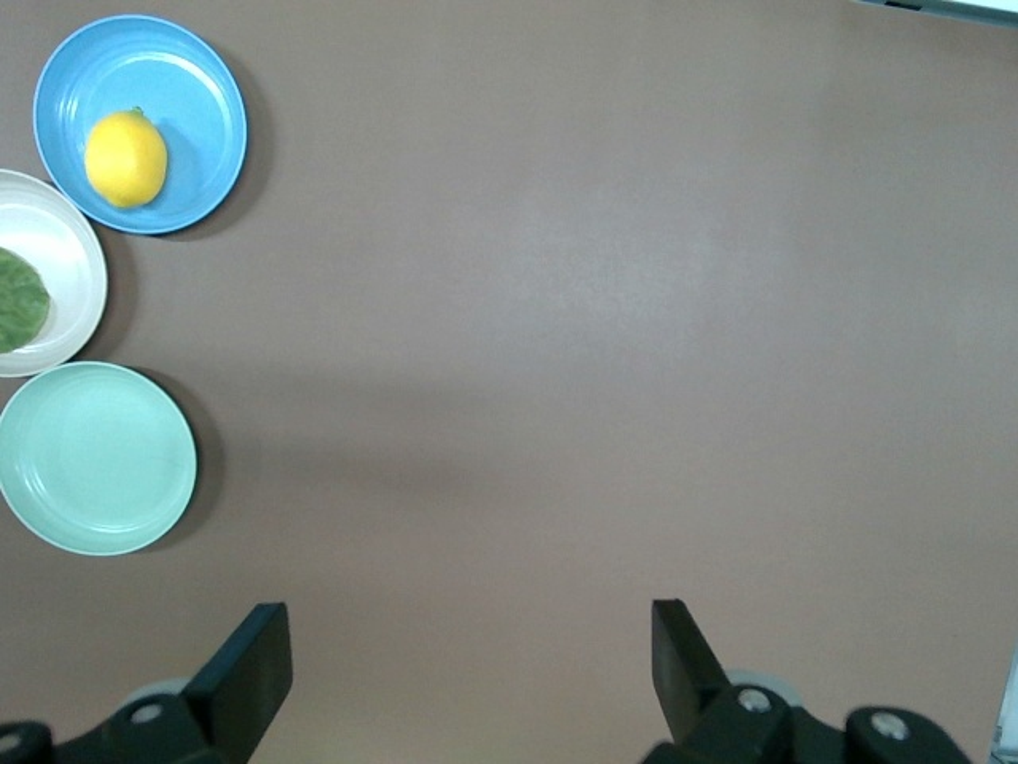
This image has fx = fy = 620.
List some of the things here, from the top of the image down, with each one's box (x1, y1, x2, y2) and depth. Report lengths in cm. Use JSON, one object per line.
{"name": "blue plate", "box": [33, 14, 247, 234], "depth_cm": 59.1}
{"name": "yellow lemon", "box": [84, 107, 167, 209], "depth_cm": 55.0}
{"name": "white plate", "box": [0, 169, 107, 377], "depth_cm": 60.5}
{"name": "green leafy vegetable", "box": [0, 247, 49, 353], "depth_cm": 58.4}
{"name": "mint green plate", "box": [0, 361, 197, 555], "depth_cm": 63.1}

